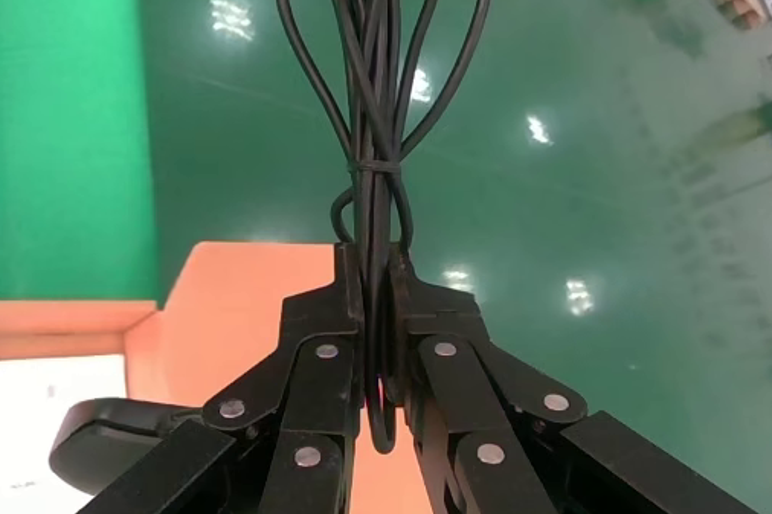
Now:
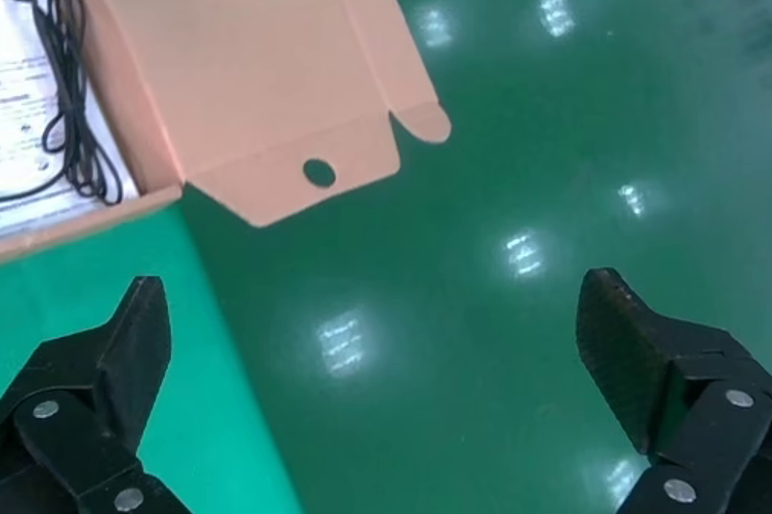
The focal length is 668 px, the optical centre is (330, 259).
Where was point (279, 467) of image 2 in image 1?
out of view
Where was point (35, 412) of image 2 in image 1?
on the gripper
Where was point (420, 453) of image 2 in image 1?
out of view
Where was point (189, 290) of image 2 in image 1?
out of view
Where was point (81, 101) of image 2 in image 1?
out of view
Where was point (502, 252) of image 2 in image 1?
out of view
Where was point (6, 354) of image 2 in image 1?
out of view
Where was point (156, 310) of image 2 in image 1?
on the gripper
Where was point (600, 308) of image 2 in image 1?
on the gripper
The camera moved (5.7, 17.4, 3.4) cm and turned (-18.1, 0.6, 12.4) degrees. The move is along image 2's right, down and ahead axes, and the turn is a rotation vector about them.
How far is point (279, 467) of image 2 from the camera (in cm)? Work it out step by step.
Match in image 1: out of view, so can't triangulate
Estimated depth ≈ 45.2 cm
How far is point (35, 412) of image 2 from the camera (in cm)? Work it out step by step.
Match in image 1: it moves with the camera, so can't triangulate
Estimated depth ≈ 10.1 cm
